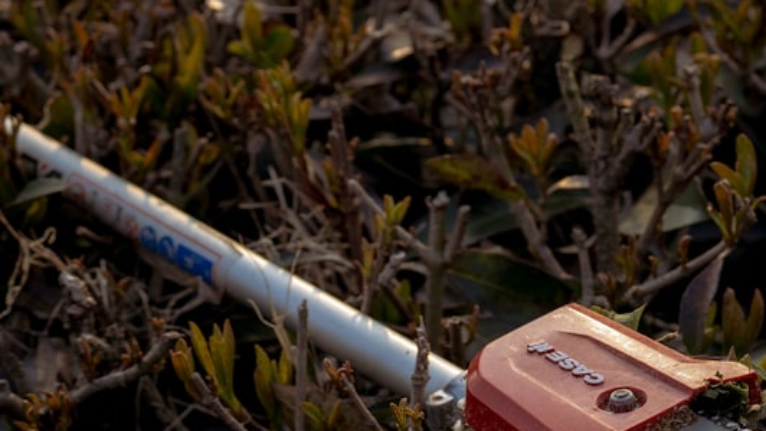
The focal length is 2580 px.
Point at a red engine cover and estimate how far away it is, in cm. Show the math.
Position in the image: (580, 389)
Edge pixels: (465, 404), (750, 369)
Apparent size = √((750 − 465)² + (404 − 369)²) = 287 px
Real size ≈ 12.4 cm
Depth = focal length × real size / apparent size = 2580 × 12.4 / 287 = 111.5 cm
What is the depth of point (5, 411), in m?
1.274
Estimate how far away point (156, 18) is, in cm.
152.7
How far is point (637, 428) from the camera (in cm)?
109.4
